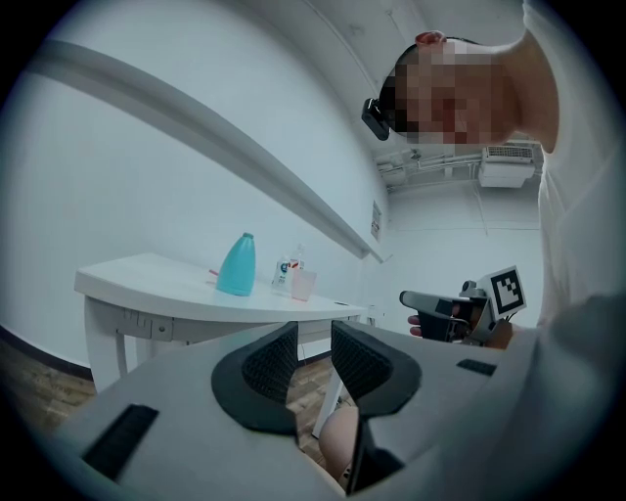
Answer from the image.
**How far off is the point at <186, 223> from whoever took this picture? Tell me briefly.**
It's roughly 60.0 cm from the lens.

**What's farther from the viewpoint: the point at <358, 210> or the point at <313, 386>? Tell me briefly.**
The point at <358, 210> is more distant.

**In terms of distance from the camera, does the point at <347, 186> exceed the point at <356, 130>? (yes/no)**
No

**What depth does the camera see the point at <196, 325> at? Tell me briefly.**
17.6 cm.

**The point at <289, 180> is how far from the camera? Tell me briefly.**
I'd say 99.6 cm.

